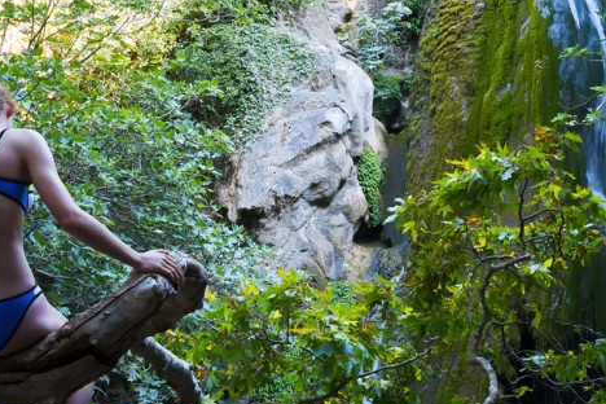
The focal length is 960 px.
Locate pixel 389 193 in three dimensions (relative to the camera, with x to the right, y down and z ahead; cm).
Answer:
(154, -15, 1709)

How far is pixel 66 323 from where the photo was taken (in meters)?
3.16

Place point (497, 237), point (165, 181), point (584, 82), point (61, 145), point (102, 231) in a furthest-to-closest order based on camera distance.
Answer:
point (584, 82) > point (165, 181) > point (61, 145) > point (497, 237) > point (102, 231)

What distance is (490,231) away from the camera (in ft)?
19.0

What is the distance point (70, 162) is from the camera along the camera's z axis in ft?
30.8

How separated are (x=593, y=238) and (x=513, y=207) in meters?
0.50

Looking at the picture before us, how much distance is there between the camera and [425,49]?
1687cm

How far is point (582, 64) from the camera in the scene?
49.1 ft

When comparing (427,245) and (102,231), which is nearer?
(102,231)

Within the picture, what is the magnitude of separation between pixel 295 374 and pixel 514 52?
10554 millimetres

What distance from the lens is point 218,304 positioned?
17.9ft

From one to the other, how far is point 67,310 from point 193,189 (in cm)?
236

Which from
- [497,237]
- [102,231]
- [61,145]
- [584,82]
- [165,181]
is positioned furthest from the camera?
[584,82]

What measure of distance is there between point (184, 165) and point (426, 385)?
5496 mm

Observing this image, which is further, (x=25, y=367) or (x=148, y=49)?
(x=148, y=49)

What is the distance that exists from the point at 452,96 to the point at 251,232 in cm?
397

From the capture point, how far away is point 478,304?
6.49 metres

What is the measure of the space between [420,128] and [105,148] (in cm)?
707

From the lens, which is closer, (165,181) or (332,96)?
(165,181)

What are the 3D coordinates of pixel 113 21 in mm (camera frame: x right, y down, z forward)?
(-2282, -2179, 11697)

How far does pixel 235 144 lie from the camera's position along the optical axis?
627 inches

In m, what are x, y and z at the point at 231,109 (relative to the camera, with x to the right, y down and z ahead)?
(-1.20, -1.56, 16.27)

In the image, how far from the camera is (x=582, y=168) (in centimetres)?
1397
